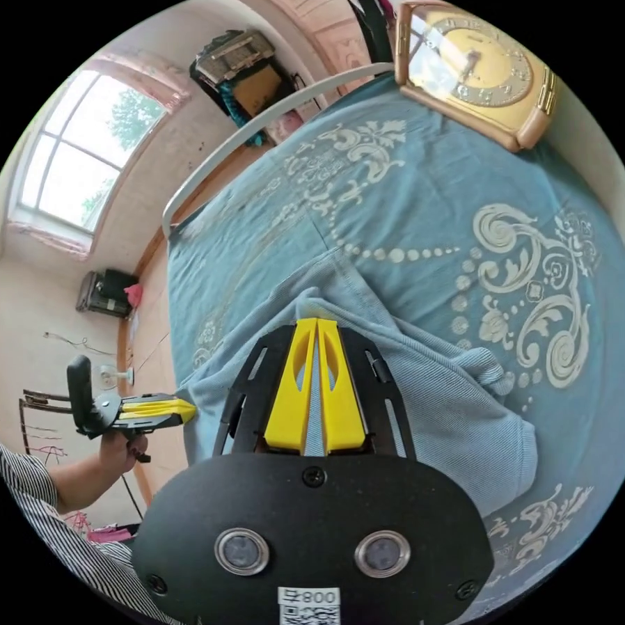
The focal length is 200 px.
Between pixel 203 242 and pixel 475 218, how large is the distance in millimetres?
861

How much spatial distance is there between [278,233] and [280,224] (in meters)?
0.030

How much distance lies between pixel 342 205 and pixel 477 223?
30.1 cm

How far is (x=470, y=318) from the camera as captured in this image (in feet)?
0.871

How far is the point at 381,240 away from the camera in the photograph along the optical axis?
37.2 centimetres

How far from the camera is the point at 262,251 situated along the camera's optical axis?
52.1cm

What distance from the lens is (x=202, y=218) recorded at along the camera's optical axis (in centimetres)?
76.2

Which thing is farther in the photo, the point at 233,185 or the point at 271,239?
the point at 233,185

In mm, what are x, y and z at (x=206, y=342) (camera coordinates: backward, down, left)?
(-558, 87, 330)

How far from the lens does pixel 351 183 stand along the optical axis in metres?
0.439

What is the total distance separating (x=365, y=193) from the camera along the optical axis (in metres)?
0.414

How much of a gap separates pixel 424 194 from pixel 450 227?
10.0 cm

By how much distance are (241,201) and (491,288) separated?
0.778m

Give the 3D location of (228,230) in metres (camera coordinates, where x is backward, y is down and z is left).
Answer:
(-0.629, -0.289, 0.293)

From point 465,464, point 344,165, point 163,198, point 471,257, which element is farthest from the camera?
point 163,198

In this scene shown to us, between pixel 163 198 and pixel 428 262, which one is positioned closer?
pixel 428 262

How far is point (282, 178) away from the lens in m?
0.569

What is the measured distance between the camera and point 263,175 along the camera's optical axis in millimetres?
627

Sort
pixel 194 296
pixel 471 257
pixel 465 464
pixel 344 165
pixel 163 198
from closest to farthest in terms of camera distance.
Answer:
pixel 465 464
pixel 471 257
pixel 344 165
pixel 194 296
pixel 163 198

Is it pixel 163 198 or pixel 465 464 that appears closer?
pixel 465 464

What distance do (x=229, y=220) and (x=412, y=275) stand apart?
0.639 meters

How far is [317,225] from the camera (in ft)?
1.495

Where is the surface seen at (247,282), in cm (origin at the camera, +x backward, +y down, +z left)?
(-51.9, -8.2, 17.7)
